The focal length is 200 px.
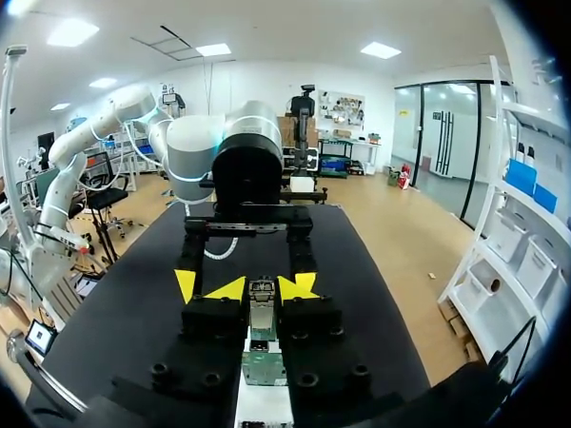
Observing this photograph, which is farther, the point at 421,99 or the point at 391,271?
the point at 421,99

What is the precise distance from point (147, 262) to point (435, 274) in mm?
2030

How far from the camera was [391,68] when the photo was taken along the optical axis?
3.003m

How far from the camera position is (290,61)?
3191mm

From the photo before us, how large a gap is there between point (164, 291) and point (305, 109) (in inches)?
90.71

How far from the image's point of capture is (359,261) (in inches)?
19.07

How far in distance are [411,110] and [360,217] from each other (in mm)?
3112

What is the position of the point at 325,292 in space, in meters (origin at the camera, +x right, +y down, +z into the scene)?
(0.086, 0.163, 0.391)

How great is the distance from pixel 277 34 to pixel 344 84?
5.969 feet

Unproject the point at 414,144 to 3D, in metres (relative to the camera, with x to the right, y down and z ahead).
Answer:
(2.849, -1.473, 3.535)

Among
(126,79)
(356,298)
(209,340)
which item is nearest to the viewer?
(209,340)

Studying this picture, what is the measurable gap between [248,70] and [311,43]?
4.566 feet

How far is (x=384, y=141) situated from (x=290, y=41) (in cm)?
300.5

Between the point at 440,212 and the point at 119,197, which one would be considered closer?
the point at 119,197

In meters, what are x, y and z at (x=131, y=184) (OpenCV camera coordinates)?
(-2.913, -0.551, 2.982)

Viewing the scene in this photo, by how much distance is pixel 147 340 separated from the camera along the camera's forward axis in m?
0.232

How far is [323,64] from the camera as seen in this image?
3250 mm

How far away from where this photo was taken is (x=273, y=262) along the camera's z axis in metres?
0.474

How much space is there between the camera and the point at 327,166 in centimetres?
381.5

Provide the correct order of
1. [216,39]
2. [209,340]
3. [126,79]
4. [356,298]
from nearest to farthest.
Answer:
1. [209,340]
2. [356,298]
3. [216,39]
4. [126,79]

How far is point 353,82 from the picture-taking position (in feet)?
11.339

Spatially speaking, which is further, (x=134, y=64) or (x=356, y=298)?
(x=134, y=64)

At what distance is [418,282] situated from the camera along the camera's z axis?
134.5 centimetres
